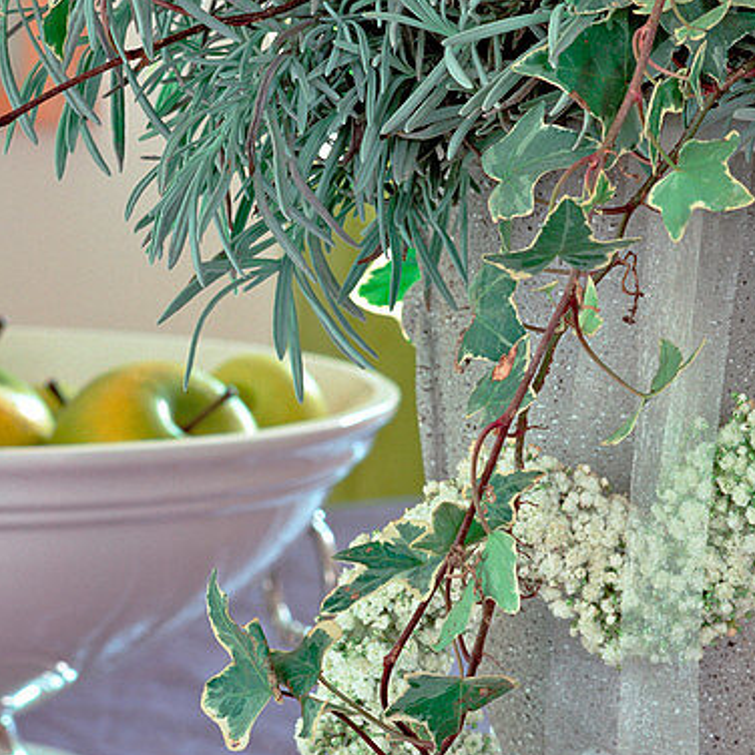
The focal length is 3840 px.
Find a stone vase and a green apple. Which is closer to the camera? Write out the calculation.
Stone vase: at (739, 687), depth ≈ 100.9 cm
Green apple: at (149, 406), depth ≈ 134.0 cm
Depths: 100.9 < 134.0
Closer: stone vase
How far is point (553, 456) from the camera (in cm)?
100.9
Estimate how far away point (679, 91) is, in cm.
90.6
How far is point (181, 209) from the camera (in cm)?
100.5
